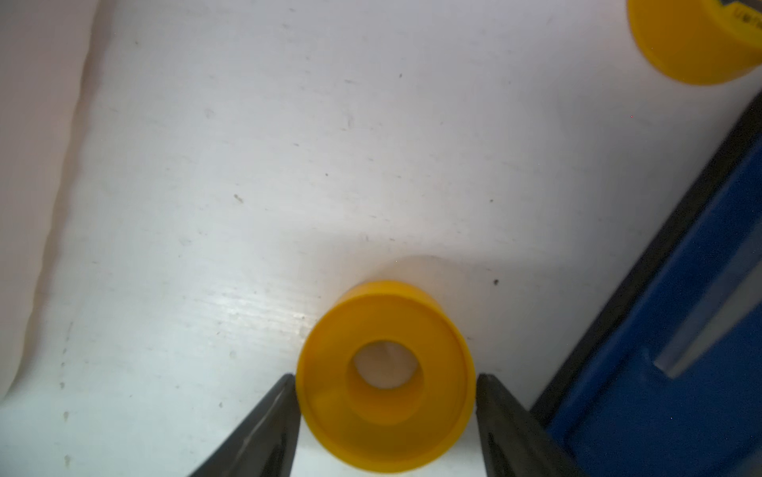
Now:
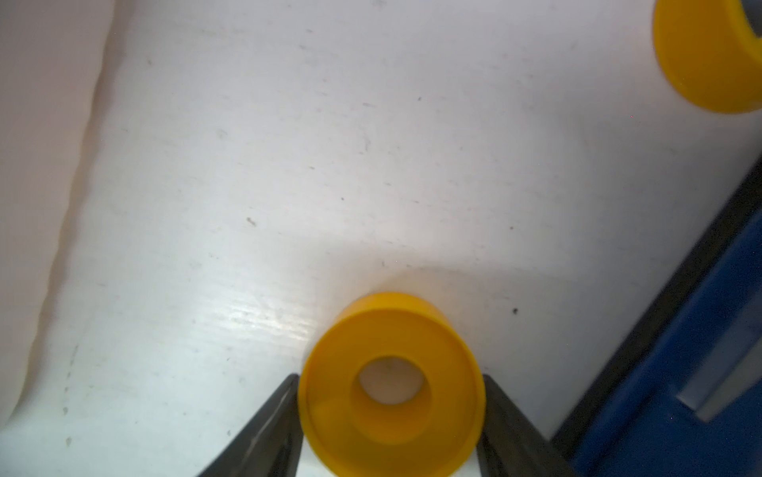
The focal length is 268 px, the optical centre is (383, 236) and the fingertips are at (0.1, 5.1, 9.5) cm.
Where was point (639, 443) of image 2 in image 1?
[613, 404]
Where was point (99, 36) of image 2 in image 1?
[85, 15]
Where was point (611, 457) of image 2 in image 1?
[588, 419]
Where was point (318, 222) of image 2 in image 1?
[303, 198]
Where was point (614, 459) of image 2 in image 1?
[591, 420]
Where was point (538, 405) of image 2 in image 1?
[522, 375]
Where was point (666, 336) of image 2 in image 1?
[640, 302]
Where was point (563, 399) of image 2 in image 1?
[544, 367]
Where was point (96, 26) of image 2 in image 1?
[82, 4]
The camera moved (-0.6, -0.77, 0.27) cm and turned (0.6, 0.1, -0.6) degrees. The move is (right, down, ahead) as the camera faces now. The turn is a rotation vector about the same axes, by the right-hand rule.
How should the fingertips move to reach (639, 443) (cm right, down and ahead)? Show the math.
In image 1: (613, 404)
Lens distortion: small
With the camera's turn undone = (613, 404) rotated by (-0.6, -0.1, 0.6) degrees = (612, 410)
Shift in y = 410 − 443 = -33 px
Pixels from centre = 410 − 236 = 174 px
Depth = (focal length × move down − pixels from centre × move ahead) ÷ shift = (268 × (-0.77) − 174 × 0.27) ÷ (-33) = (-206.36 − 46.98) ÷ (-33) = -253.34 ÷ (-33) = 7.7 cm
Right of the camera ≈ 7.4 cm
Down from the camera ≈ 5.5 cm
Offset = (right, down, depth) − fingertips = (7.4, 5.5, 7.7) − (0.1, 5.1, 9.5) = (7.3, 0.4, -1.8) cm
Is that point where the fingertips would close? no
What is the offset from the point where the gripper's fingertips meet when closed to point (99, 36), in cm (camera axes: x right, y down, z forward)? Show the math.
In image 1: (85, 15)
Lens distortion: small
With the camera's turn undone = (85, 15) rotated by (-0.6, -0.1, 0.6) degrees = (89, 16)
Shift in y = 16 − 36 = -20 px
Pixels from centre = 16 − 236 = -220 px
Depth = (focal length × move down − pixels from centre × move ahead) ÷ shift = (268 × (-0.77) − (-220) × 0.27) ÷ (-20) = (-206.36 − (-59.4)) ÷ (-20) = -146.96 ÷ (-20) = 7.3 cm
Right of the camera ≈ -7.7 cm
Down from the camera ≈ -5.1 cm
Offset = (right, down, depth) − fingertips = (-7.7, -5.1, 7.3) − (0.1, 5.1, 9.5) = (-7.8, -10.2, -2.2) cm
Is that point where the fingertips would close? no
